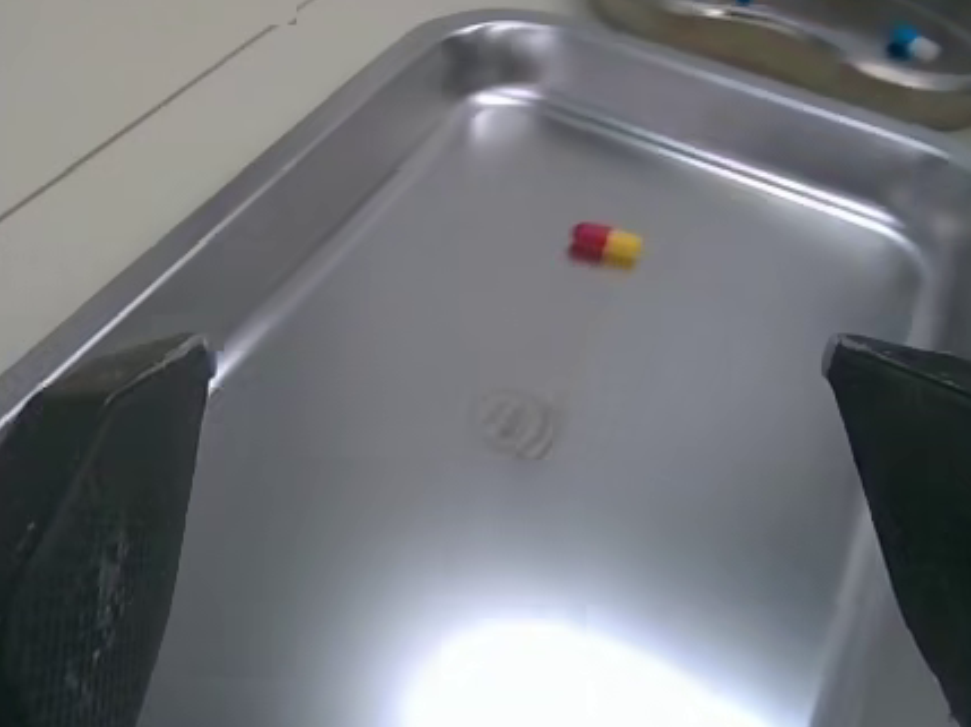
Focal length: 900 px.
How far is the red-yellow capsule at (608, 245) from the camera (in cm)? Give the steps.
Actual span ≈ 2.0 cm
Opposite edges: (573, 238), (640, 252)
Span in pixels = √((640 - 573)² + (252 - 238)²) = 68 px
Distance from the camera = focal length · actual span / span in pixels = 900 · 2.0 / 68 = 26.5 cm
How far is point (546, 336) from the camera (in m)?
0.243
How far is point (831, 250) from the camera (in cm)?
27.1
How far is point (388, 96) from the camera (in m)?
0.274
